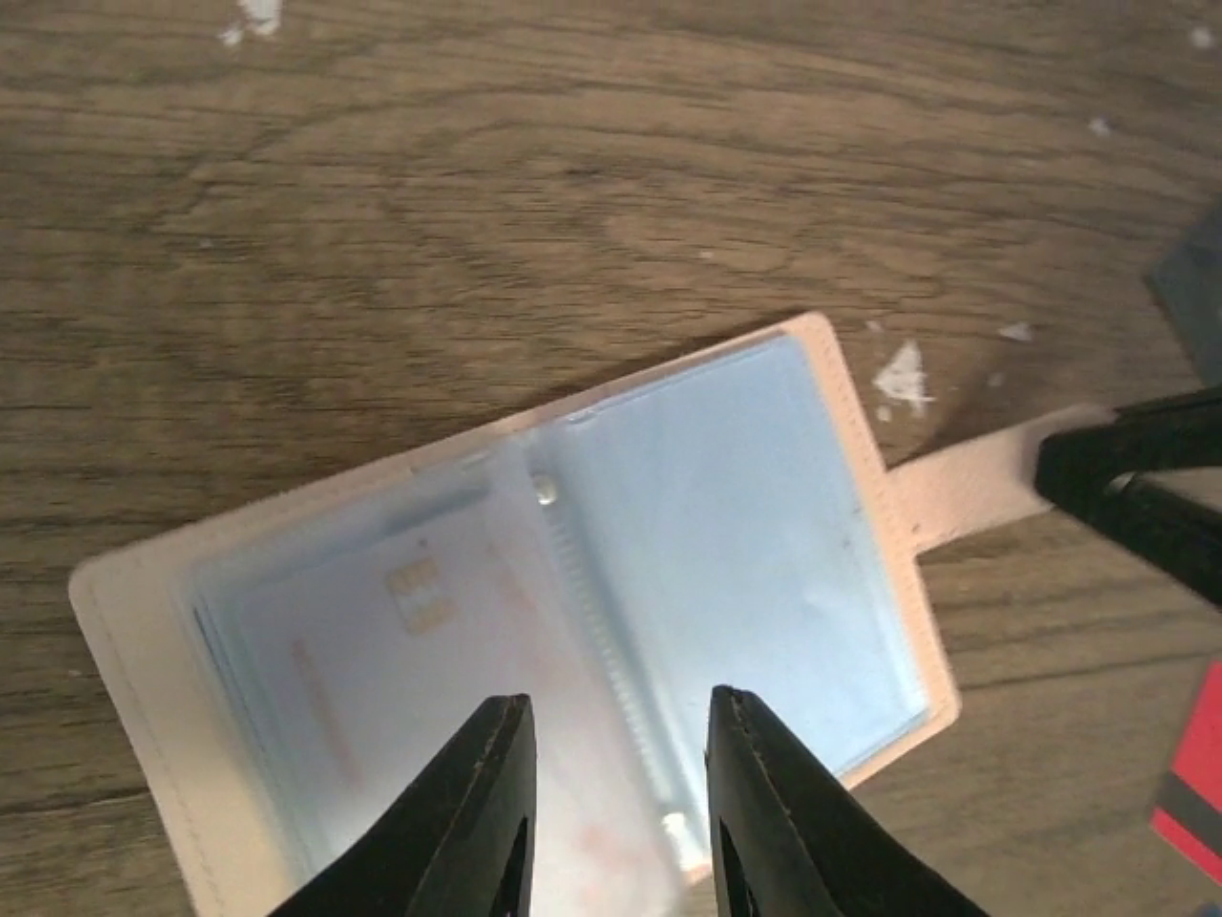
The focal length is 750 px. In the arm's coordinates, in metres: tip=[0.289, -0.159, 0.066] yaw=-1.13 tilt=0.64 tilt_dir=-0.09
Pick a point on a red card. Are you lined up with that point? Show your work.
Red card: at (1186, 820)
Going straight down, the gripper lands at: (530, 676)
Gap right in the image ≈ 0.192 m
Gap up in the image ≈ -0.054 m
Image right, in the arm's axes = (cos(yaw), sin(yaw)) = (cos(-1.13), sin(-1.13)) = (0.427, -0.904)
Image up, in the arm's axes = (-sin(yaw), cos(yaw)) = (0.904, 0.427)
Move = gap right · image right + gap up · image up = 0.192 · (0.427, -0.904) + (-0.054) · (0.904, 0.427) = (0.033, -0.197) m
Goal = tip + move = (0.289, -0.159) + (0.033, -0.197) = (0.322, -0.356) m
Distance to move = √(0.033² + (-0.197)²) = 0.200 m
Lined up (within 0.02 m)? 0.200 ≥ 0.02, so no
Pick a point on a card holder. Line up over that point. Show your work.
Card holder: at (659, 535)
Going straight down, the gripper lands at: (530, 676)
Gap right in the image ≈ 0.028 m
Gap up in the image ≈ 0.027 m
Image right, in the arm's axes = (cos(yaw), sin(yaw)) = (cos(-1.13), sin(-1.13)) = (0.427, -0.904)
Image up, in the arm's axes = (-sin(yaw), cos(yaw)) = (0.904, 0.427)
Move = gap right · image right + gap up · image up = 0.028 · (0.427, -0.904) + 0.027 · (0.904, 0.427) = (0.036, -0.014) m
Goal = tip + move = (0.289, -0.159) + (0.036, -0.014) = (0.325, -0.173) m
Distance to move = √(0.036² + (-0.014)²) = 0.039 m
Lined up before moving (within 0.02 m)? 0.039 ≥ 0.02, so no
